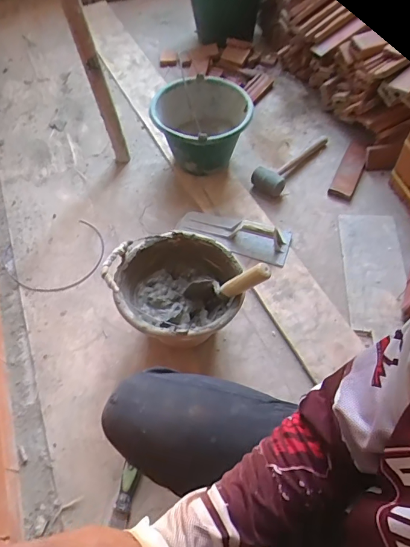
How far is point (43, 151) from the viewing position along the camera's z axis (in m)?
1.219

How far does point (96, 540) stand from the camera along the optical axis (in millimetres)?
331

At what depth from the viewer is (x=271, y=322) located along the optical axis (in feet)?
3.018

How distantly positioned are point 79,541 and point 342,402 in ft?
0.867

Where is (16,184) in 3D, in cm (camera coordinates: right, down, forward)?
(-54.5, -25.7, 115.4)

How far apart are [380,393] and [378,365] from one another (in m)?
0.026

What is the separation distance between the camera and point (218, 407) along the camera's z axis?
541 millimetres

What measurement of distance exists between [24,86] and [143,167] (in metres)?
0.600

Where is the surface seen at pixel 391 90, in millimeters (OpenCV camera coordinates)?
(484, -473, 1034)

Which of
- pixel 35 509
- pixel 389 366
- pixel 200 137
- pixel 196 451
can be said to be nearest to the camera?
pixel 389 366

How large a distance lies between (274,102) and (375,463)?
1170 mm

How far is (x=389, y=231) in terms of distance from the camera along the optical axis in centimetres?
104.5

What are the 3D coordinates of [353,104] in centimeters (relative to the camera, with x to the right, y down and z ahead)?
(44.2, -50.5, 119.0)

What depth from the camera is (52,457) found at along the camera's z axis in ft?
2.598

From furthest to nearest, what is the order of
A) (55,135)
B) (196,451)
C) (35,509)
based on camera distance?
1. (55,135)
2. (35,509)
3. (196,451)

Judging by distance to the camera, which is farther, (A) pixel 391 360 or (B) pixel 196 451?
(B) pixel 196 451

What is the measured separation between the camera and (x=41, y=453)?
0.797 meters

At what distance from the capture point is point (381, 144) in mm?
1148

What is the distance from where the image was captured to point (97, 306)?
95.5 centimetres

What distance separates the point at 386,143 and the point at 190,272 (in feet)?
2.339

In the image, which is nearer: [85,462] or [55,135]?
[85,462]

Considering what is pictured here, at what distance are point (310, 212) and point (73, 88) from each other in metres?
0.892

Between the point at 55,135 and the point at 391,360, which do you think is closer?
the point at 391,360
